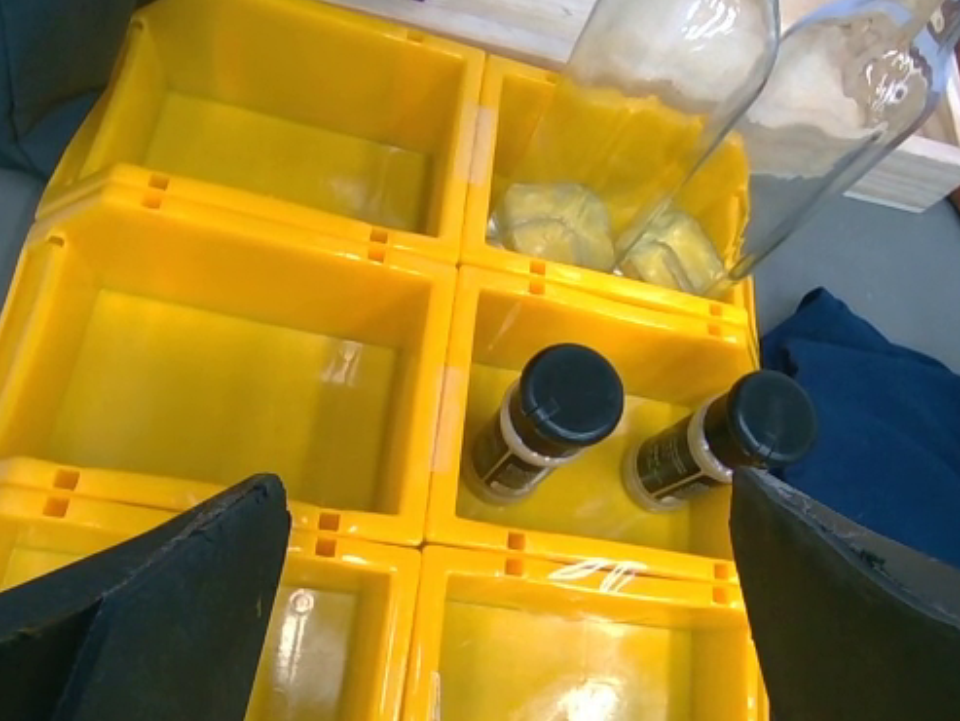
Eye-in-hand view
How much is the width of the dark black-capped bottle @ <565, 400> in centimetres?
I'd put it at 3.5 cm.
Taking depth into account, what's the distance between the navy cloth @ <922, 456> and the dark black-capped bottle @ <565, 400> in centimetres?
approx 25.4 cm
